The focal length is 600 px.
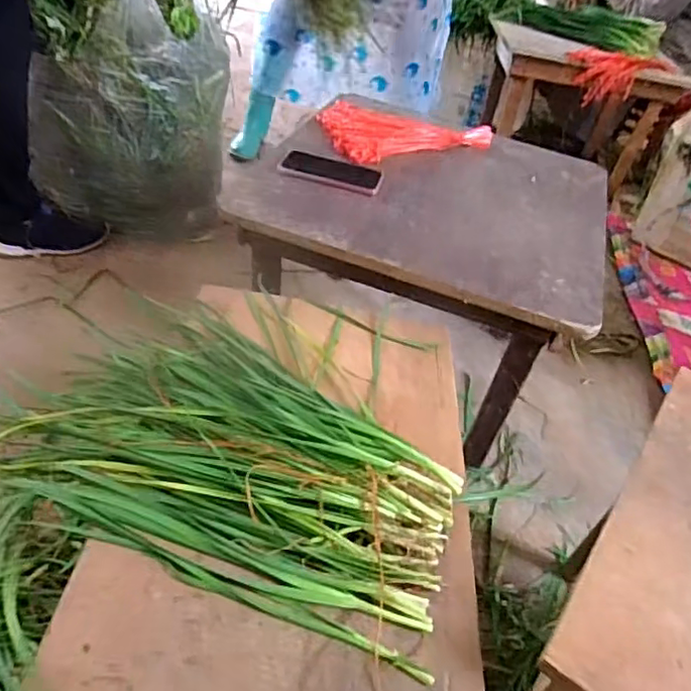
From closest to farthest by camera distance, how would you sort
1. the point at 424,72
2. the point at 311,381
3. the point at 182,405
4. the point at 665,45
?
the point at 182,405 → the point at 311,381 → the point at 424,72 → the point at 665,45

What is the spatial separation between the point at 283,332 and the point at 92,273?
79.2 centimetres

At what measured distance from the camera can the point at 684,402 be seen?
706mm

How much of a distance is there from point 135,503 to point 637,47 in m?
2.021

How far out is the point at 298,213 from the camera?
890 millimetres

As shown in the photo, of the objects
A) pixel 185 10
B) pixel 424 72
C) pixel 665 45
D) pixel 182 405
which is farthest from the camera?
pixel 665 45

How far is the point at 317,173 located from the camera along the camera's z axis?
3.320 ft

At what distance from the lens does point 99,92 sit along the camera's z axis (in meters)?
1.271

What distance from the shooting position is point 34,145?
141.6 cm

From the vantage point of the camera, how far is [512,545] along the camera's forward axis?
1.002 meters

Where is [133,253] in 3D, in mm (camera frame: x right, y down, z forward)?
(-520, -225, 1484)

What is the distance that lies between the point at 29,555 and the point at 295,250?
567mm

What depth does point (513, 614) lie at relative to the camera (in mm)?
914

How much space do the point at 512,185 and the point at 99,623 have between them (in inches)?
36.76

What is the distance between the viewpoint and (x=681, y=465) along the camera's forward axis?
0.642 metres

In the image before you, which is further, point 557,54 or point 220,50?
point 557,54

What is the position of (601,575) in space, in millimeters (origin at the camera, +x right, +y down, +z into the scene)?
(223, 200, 527)

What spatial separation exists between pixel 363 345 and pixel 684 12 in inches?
80.06

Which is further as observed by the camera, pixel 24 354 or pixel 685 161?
pixel 685 161

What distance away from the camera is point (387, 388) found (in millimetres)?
731

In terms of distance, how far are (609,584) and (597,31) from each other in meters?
1.940

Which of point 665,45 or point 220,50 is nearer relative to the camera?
point 220,50

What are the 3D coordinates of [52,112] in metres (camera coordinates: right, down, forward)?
(-0.660, -0.526, 1.364)
